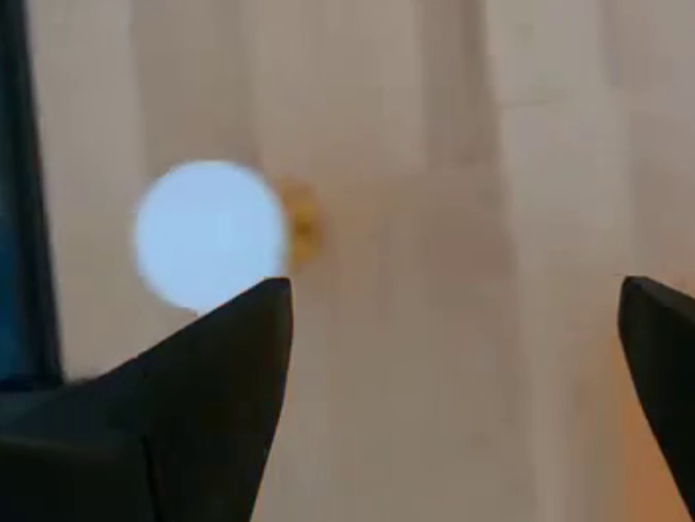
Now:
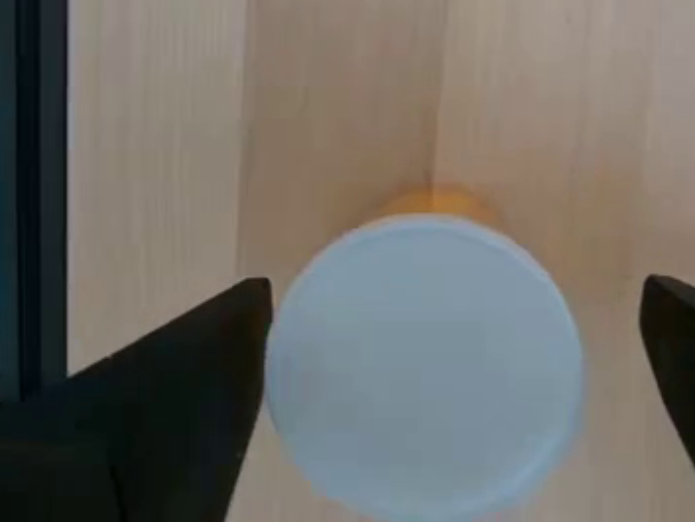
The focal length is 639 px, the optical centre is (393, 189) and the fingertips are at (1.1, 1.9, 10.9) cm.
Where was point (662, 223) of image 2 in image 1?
[395, 171]
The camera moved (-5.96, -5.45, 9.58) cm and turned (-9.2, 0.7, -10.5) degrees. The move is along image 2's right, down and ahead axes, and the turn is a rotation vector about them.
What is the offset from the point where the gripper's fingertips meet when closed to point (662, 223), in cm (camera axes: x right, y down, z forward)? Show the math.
Same point in image 1: (395, 171)
Lens distortion: small
Without the rotation = (395, 171) rotated by (9.2, -0.7, 10.5) degrees = (400, 67)
Parallax in x = 400 - 662 = -262 px
Pixels from centre = 400 - 393 = 7 px
Depth = (focal length × move right - pixels from centre × move ahead) / parallax = (639 × (-5.96) - 7 × 9.58) / (-262) = (-3808.44 - 67.06) / (-262) = -3875.5 / (-262) = 14.8 cm
Right of the camera = (x - centre x) × depth / focal length = (662 - 393) × 14.8 / 639 = 6.2 cm
Down from the camera = (y - centre y) × depth / focal length = (223 - 189) × 14.8 / 639 = 0.8 cm
From the fingertips = (right, down, depth) - fingertips = (6.2, 0.8, 14.8) - (1.1, 1.9, 10.9) = (5.1, -1.1, 3.9) cm
Between the fingers? no
